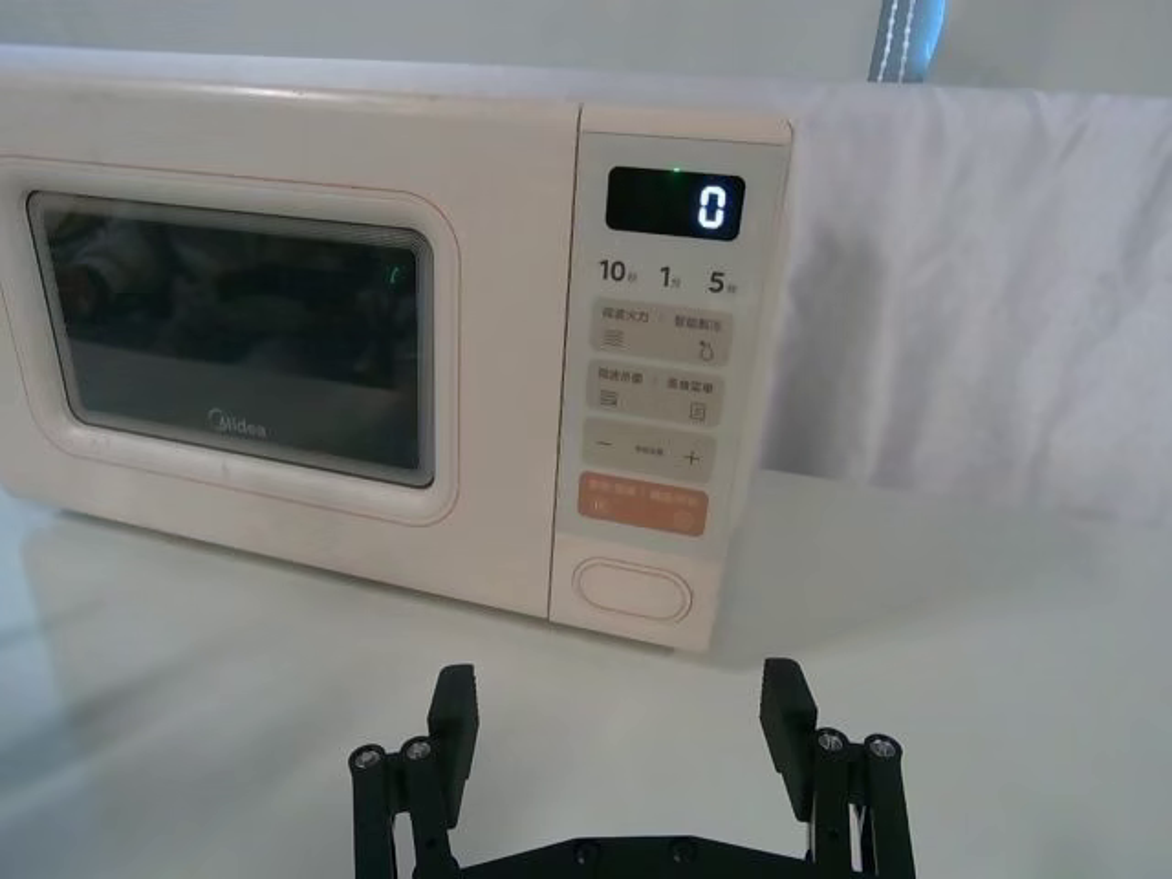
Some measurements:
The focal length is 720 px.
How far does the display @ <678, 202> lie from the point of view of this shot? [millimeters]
around 278 millimeters
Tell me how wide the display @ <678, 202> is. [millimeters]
around 24 millimeters
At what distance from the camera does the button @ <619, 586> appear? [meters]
around 0.348 meters
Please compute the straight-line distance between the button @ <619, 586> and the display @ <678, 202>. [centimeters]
around 17.8 centimeters
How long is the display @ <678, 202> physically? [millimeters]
around 51 millimeters
